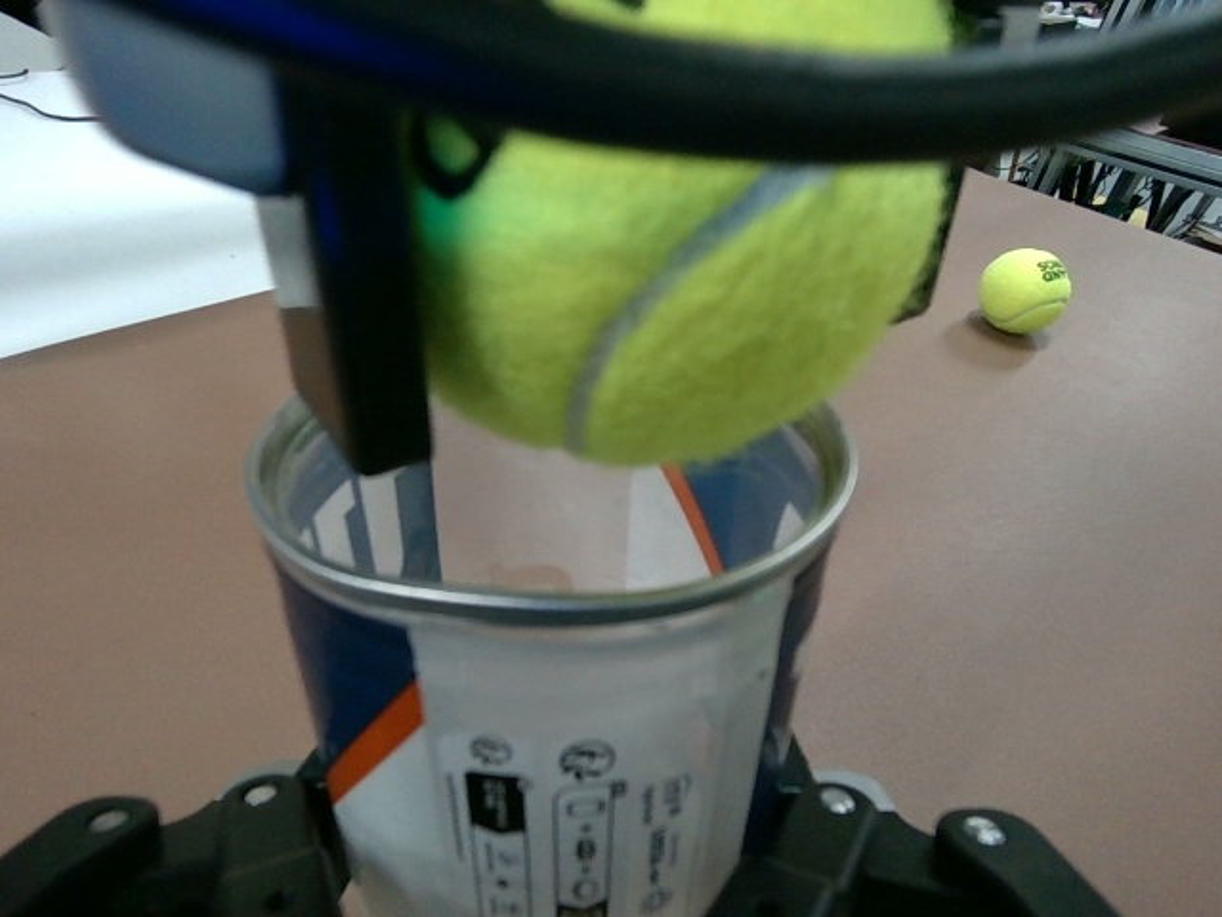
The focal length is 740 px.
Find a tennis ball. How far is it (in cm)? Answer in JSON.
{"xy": [1024, 285], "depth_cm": 57.2}
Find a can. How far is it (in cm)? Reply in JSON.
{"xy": [548, 640], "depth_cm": 7.6}
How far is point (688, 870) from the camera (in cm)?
9.9
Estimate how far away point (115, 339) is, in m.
0.47
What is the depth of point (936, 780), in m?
0.29
